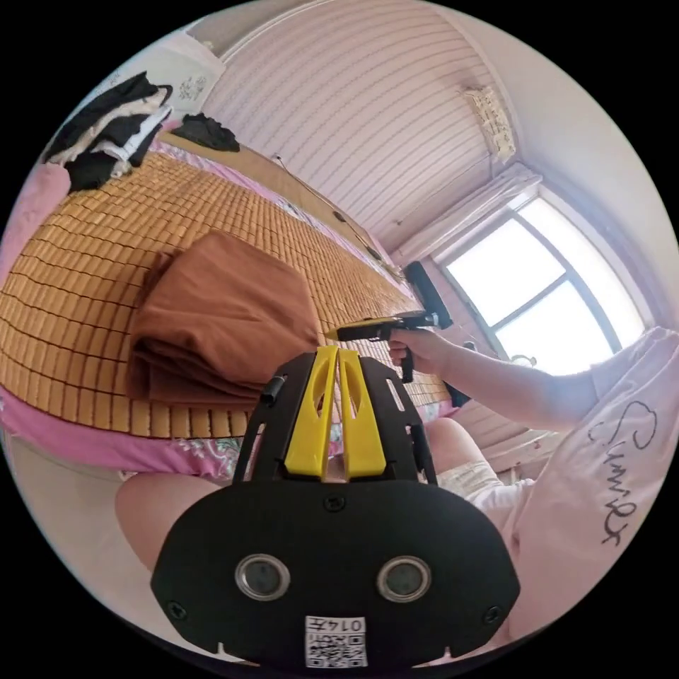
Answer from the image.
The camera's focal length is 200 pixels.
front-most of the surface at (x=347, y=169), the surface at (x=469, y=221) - The surface at (x=347, y=169)
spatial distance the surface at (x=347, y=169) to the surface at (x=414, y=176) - 0.9 m
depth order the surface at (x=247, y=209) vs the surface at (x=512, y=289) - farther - The surface at (x=512, y=289)
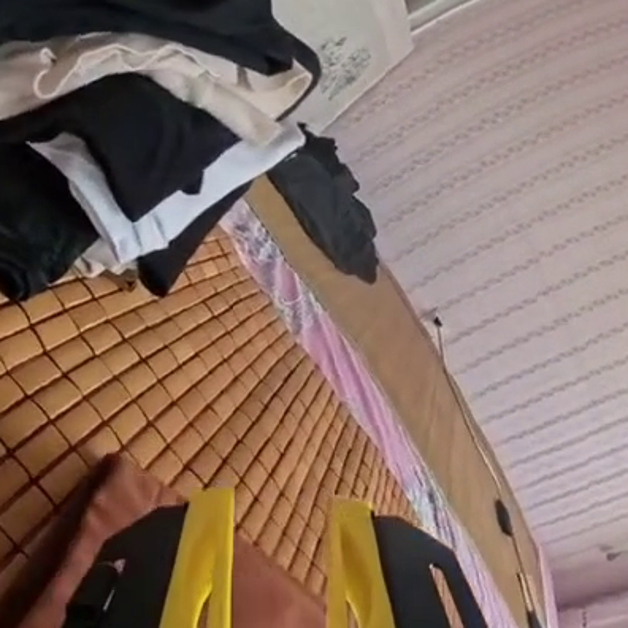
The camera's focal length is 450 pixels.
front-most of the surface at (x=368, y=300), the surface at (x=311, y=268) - The surface at (x=311, y=268)
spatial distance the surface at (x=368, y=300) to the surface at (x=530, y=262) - 0.9 m
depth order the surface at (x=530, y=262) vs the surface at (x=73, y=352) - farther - The surface at (x=530, y=262)
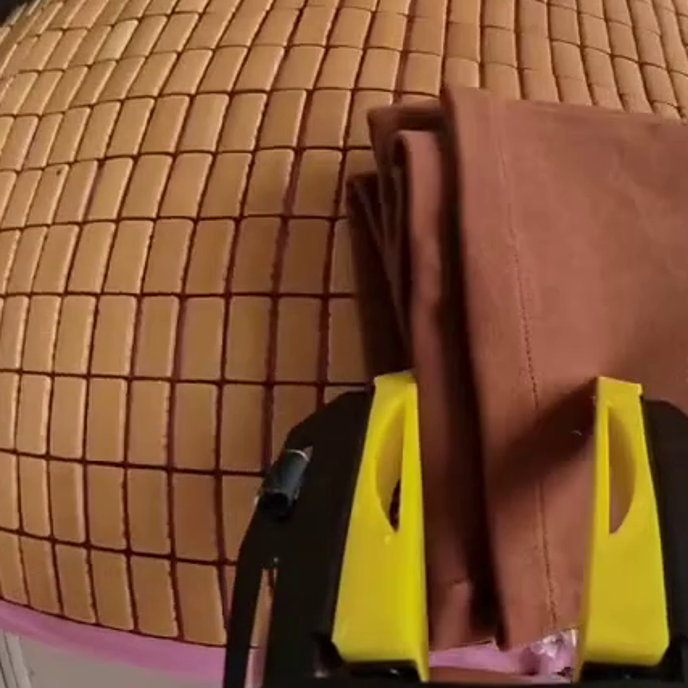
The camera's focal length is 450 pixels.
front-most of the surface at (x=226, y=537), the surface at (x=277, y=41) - The surface at (x=226, y=537)
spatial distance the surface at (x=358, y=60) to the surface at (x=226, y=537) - 0.3 m
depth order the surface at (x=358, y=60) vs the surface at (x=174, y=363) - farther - The surface at (x=358, y=60)
